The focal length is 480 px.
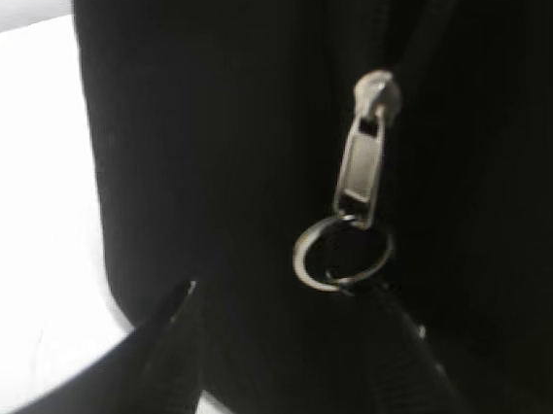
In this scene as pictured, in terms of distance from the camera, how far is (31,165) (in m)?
0.226

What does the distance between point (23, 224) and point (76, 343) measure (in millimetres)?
64

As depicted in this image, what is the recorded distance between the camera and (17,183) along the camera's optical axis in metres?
0.218

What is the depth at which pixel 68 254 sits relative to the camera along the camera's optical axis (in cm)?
19.3

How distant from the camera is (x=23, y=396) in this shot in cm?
15.5

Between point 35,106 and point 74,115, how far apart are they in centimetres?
2.3

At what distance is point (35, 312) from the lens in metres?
0.175

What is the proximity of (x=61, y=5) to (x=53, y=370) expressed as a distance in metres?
0.290

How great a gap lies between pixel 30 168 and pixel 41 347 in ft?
0.309

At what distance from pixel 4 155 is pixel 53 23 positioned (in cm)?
13.6

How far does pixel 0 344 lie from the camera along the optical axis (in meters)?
0.167

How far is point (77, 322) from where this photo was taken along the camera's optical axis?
0.569 ft

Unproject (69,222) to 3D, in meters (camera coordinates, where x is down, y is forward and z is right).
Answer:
(0.006, 0.204, -0.088)

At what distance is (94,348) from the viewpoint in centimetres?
16.7

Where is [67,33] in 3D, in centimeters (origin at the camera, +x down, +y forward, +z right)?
(-11.4, 31.2, -13.7)

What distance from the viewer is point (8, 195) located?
21.3 cm

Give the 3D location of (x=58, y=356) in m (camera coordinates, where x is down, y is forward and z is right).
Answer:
(0.050, 0.165, -0.073)
